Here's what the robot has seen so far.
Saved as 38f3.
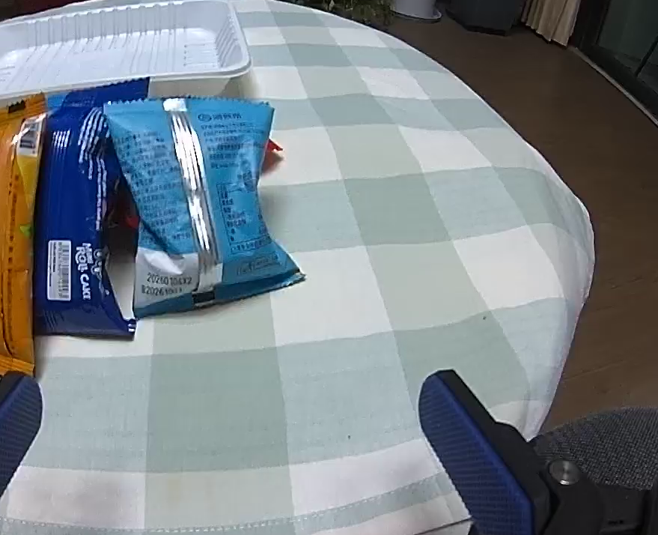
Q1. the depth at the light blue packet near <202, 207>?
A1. 18.1 centimetres.

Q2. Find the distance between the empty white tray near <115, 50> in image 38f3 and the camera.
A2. 36.8 centimetres.

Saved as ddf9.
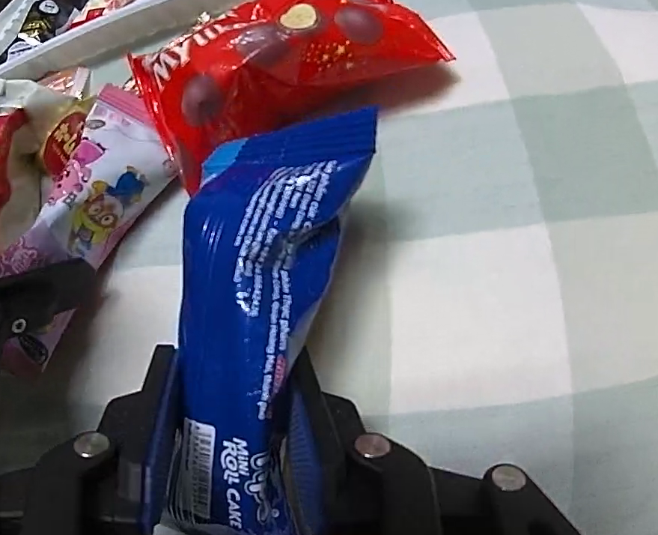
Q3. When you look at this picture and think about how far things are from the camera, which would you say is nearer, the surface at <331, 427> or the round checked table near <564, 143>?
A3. The surface at <331, 427>.

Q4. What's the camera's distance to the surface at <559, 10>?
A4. 17.1 centimetres.

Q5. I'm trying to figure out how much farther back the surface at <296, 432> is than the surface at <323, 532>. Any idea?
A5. 2.4 centimetres.

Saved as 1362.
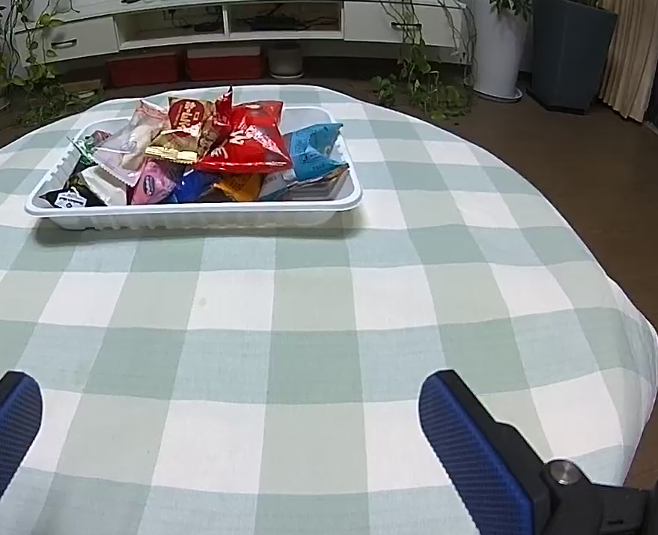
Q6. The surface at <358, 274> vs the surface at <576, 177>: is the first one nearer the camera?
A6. Yep.

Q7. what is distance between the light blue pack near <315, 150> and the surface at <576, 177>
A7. 145.9 centimetres.

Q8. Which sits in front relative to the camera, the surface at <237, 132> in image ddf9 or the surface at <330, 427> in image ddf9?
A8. The surface at <330, 427> in image ddf9.

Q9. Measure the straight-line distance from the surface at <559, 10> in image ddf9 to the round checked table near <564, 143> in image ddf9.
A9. 8.3 centimetres.

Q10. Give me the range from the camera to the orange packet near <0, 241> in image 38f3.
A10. 14.4 centimetres.

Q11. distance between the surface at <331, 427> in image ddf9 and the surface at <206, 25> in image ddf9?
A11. 13.3 centimetres.

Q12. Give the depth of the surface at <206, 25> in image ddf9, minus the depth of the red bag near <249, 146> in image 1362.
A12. -20.3 centimetres.

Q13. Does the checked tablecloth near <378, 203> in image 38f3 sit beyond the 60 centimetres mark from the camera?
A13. Nope.

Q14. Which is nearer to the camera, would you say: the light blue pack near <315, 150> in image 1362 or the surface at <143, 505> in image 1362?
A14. The surface at <143, 505> in image 1362.

